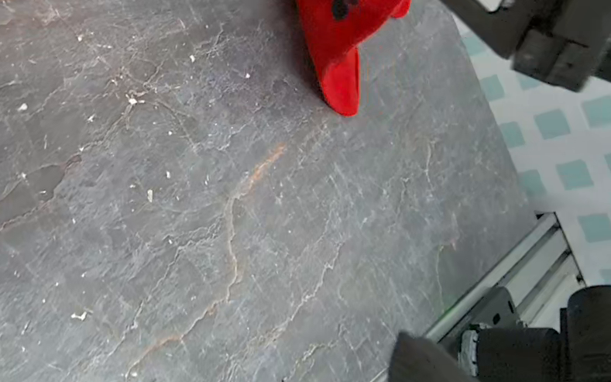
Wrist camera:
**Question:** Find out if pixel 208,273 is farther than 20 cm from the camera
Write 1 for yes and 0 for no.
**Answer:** 1

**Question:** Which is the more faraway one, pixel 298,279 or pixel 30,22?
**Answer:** pixel 298,279

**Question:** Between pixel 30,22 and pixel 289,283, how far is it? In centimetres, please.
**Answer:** 23.0

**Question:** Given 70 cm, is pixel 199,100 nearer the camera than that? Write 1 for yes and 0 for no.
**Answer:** 1

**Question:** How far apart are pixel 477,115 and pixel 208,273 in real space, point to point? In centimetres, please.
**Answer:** 45.9

